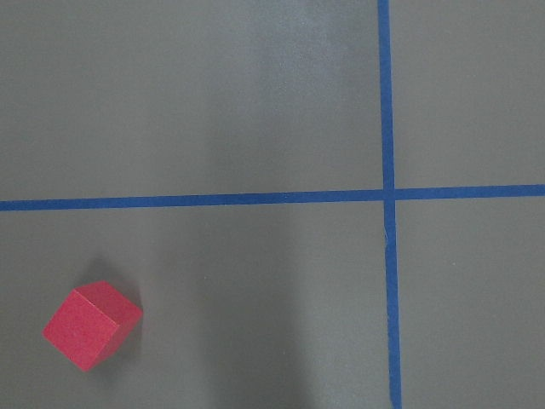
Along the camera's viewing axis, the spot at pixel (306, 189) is 365 millimetres out.
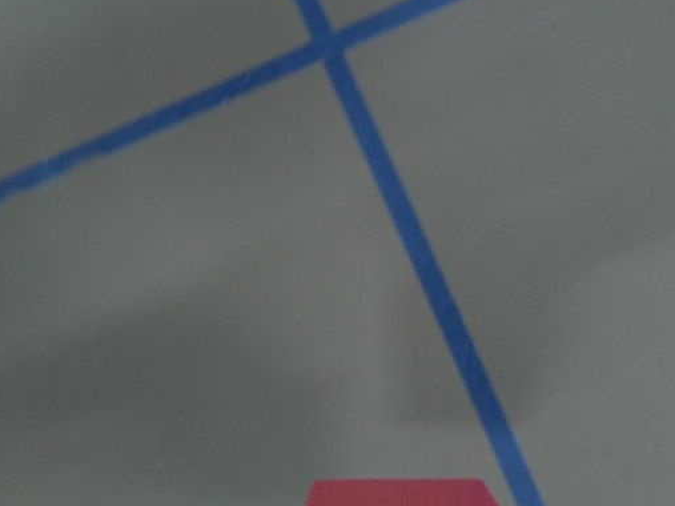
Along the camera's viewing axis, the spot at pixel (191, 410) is 265 millimetres out.
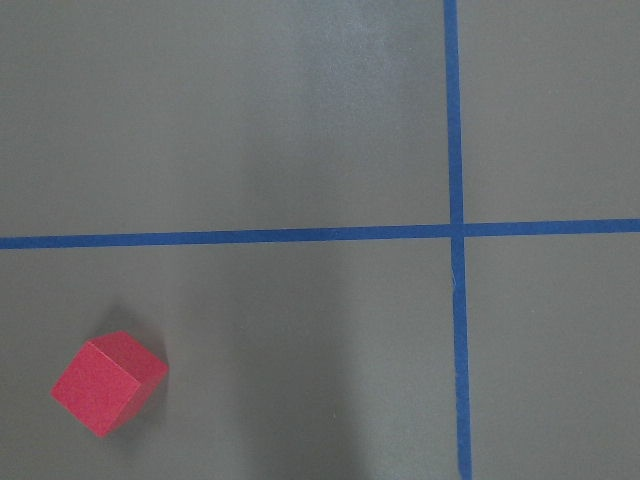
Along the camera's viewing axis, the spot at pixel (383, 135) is 366 millimetres out.
